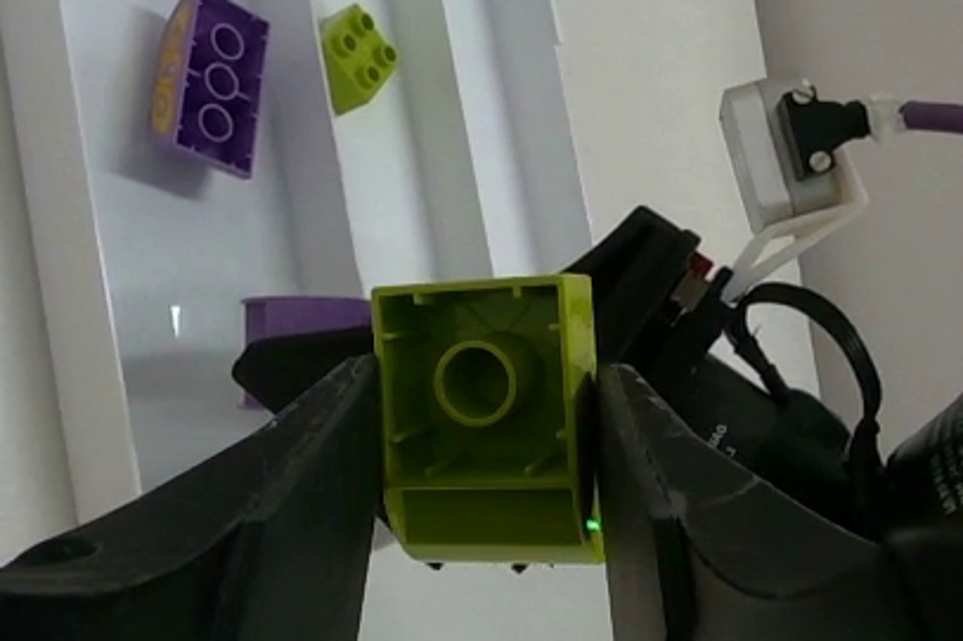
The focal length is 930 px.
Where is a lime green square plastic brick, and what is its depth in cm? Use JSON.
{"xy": [490, 360], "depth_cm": 14.9}
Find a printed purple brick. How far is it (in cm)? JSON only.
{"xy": [207, 100], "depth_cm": 31.7}
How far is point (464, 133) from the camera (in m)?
0.412
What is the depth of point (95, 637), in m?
0.048
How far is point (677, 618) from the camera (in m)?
0.071
